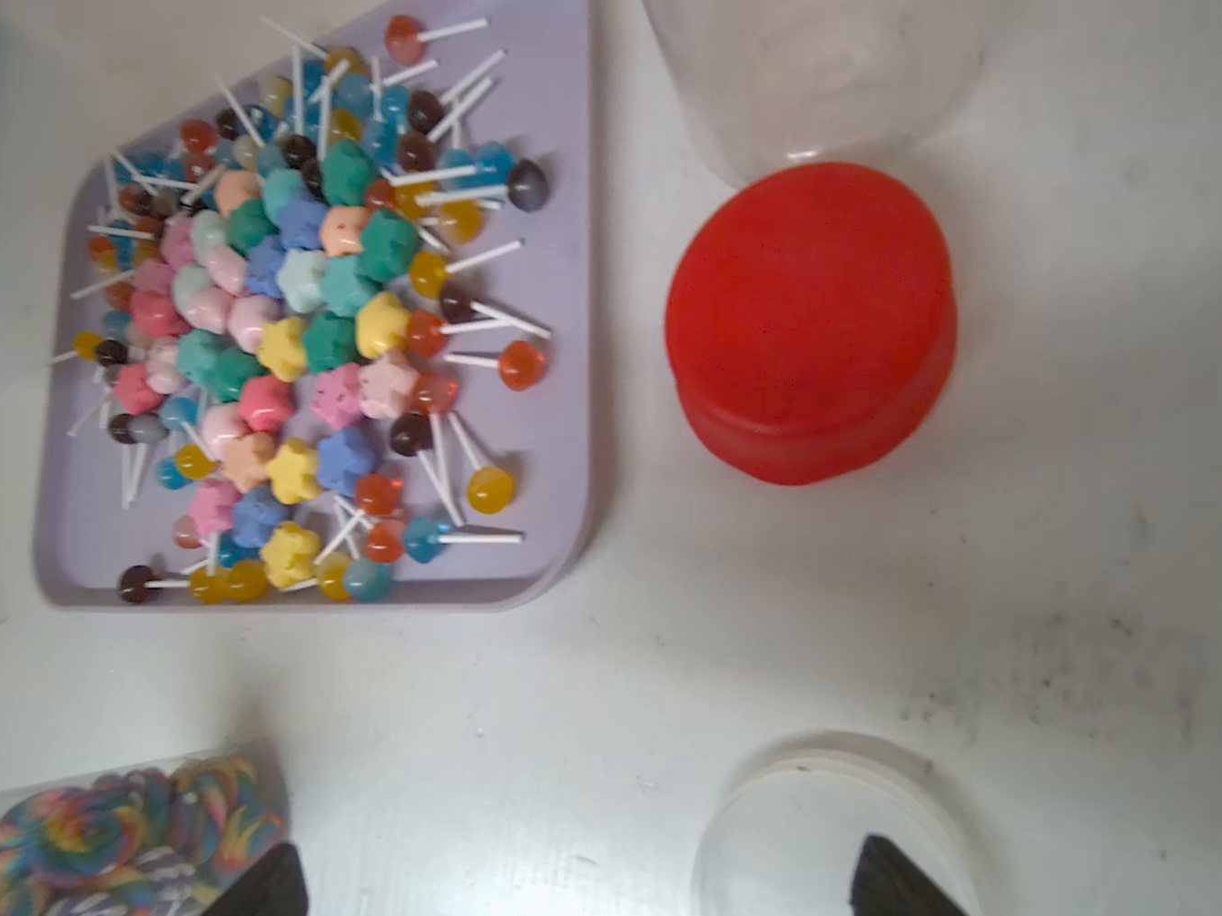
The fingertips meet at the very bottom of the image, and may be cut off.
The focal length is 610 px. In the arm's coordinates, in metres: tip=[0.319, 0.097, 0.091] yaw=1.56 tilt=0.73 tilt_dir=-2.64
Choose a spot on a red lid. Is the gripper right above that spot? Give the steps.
Red lid: at (813, 289)
Spot straight below the gripper: (687, 776)
Error right in the image ~ 0.039 m
Error up in the image ~ 0.108 m
Image right, in the arm's axes = (cos(yaw), sin(yaw)) = (cos(1.56), sin(1.56)) = (0.011, 1.000)
Image up, in the arm's axes = (-sin(yaw), cos(yaw)) = (-1.000, 0.011)
Move = error right * image right + error up * image up = 0.039 * (0.011, 1.000) + 0.108 * (-1.000, 0.011) = (-0.108, 0.040) m
Goal = tip + move = (0.319, 0.097) + (-0.108, 0.040) = (0.211, 0.137) m
Length of the move = sqrt((-0.108)**2 + 0.040**2) = 0.115 m
Lined up (within 0.02 m)? 0.115 >= 0.02, so no
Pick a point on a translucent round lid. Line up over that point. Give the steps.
Translucent round lid: at (782, 842)
Spot straight below the gripper: (687, 776)
Error right in the image ~ 0.024 m
Error up in the image ~ -0.013 m
Image right, in the arm's axes = (cos(yaw), sin(yaw)) = (cos(1.56), sin(1.56)) = (0.011, 1.000)
Image up, in the arm's axes = (-sin(yaw), cos(yaw)) = (-1.000, 0.011)
Move = error right * image right + error up * image up = 0.024 * (0.011, 1.000) + (-0.013) * (-1.000, 0.011) = (0.013, 0.024) m
Goal = tip + move = (0.319, 0.097) + (0.013, 0.024) = (0.332, 0.121) m
Length of the move = sqrt(0.013**2 + 0.024**2) = 0.027 m
Lined up before the move (within 0.02 m)? 0.027 >= 0.02, so no
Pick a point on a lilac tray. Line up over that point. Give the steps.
Lilac tray: at (534, 428)
Spot straight below the gripper: (687, 776)
Error right in the image ~ -0.047 m
Error up in the image ~ 0.098 m
Image right, in the arm's axes = (cos(yaw), sin(yaw)) = (cos(1.56), sin(1.56)) = (0.011, 1.000)
Image up, in the arm's axes = (-sin(yaw), cos(yaw)) = (-1.000, 0.011)
Move = error right * image right + error up * image up = -0.047 * (0.011, 1.000) + 0.098 * (-1.000, 0.011) = (-0.099, -0.046) m
Goal = tip + move = (0.319, 0.097) + (-0.099, -0.046) = (0.220, 0.051) m
Length of the move = sqrt((-0.099)**2 + (-0.046)**2) = 0.109 m
Lined up before the move (within 0.02 m)? 0.109 >= 0.02, so no
